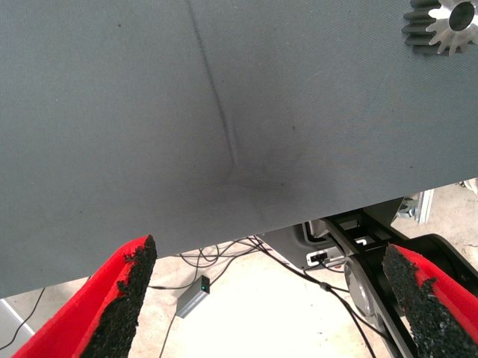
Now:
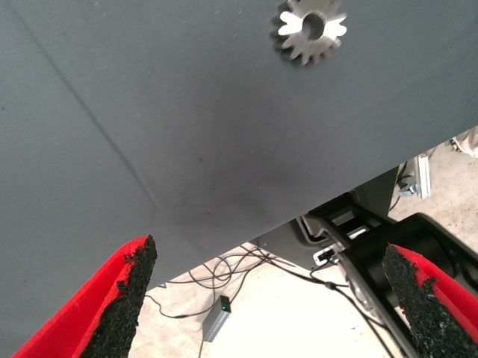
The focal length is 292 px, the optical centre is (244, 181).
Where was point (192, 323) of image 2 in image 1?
[168, 296]
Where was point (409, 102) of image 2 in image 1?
out of view
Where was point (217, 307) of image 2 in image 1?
[197, 286]
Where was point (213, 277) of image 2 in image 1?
[200, 256]
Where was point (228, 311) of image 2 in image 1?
[207, 292]
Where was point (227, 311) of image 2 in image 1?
[206, 291]
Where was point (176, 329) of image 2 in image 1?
[151, 299]
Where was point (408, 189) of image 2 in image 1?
[407, 211]
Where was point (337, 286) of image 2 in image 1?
[332, 288]
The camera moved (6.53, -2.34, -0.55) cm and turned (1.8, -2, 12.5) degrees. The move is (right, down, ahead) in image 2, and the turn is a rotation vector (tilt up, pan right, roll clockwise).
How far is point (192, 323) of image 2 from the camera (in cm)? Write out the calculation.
Same point in image 1: (168, 296)
Lens distortion: small
Corrected for the turn = (168, 296) rotated by (-1.8, 2, -12.5) degrees = (206, 319)
Shift in x = 206 - 192 = 14 px
Pixels from centre = 206 - 244 = -38 px
Depth = (focal length * move right - pixels from centre * move ahead) / shift = (292 * 6.53 - (-38) * (-0.55)) / 14 = (1906.76 - 20.9) / 14 = 1885.86 / 14 = 134.7 cm
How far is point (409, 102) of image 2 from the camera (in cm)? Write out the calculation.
Same point in image 1: out of view, so can't triangulate
Estimated depth ~ 21.8 cm
